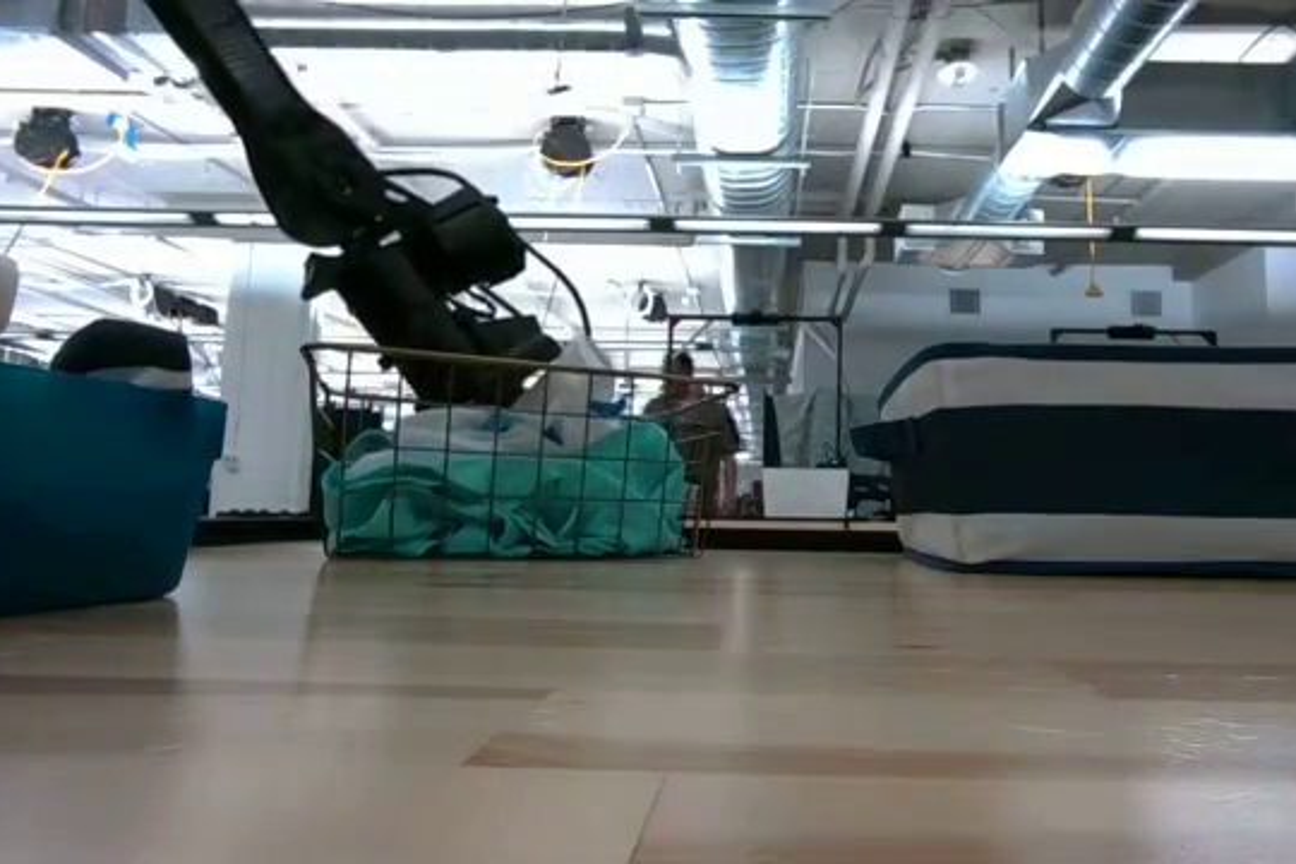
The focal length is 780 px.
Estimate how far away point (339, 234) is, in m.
0.52
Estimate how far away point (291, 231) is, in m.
0.53
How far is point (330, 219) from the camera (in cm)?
52.0
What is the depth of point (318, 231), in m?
0.52
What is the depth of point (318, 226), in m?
0.51
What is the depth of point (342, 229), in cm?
52.5
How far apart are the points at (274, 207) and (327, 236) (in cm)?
4.2
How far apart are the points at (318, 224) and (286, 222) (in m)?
0.03
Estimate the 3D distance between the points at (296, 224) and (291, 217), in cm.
0.5
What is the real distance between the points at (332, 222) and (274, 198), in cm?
4.3
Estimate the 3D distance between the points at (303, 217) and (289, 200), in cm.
1.4
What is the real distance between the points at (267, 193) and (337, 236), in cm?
5.5
